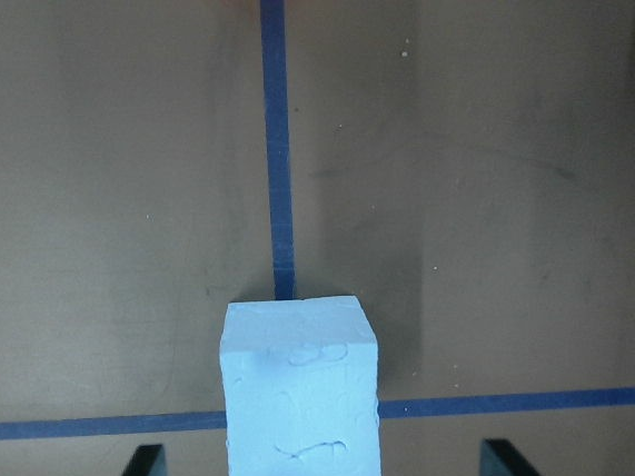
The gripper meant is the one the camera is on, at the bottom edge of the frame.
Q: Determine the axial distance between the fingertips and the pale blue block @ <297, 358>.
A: 3.2 cm
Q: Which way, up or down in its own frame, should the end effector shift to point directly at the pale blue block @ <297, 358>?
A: up
